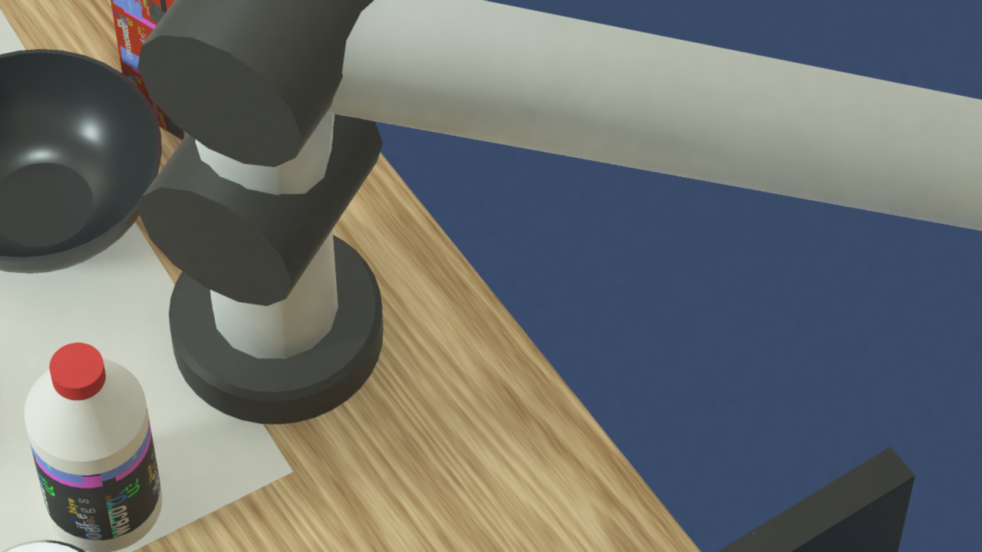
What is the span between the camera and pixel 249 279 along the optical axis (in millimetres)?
1788

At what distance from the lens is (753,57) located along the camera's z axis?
5.824 ft

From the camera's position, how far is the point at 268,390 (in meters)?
1.88

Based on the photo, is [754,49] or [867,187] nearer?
[867,187]

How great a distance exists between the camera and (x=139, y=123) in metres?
1.98

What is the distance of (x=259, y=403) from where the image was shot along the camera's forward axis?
1.89 meters

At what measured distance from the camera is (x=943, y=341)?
9.875ft

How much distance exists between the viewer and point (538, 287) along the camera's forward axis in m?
3.04

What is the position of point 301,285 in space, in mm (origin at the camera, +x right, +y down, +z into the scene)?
(-110, 6, 1840)

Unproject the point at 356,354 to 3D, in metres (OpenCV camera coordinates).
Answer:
(-0.081, 0.047, 1.898)

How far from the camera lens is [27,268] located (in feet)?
6.29

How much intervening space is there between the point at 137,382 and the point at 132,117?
0.25 metres

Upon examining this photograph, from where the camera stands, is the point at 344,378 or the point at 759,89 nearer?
the point at 759,89

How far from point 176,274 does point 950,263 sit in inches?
49.67

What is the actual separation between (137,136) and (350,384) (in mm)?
221

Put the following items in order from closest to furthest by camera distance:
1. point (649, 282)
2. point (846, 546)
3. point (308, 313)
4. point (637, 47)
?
point (846, 546), point (637, 47), point (308, 313), point (649, 282)

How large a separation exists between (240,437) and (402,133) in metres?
1.26
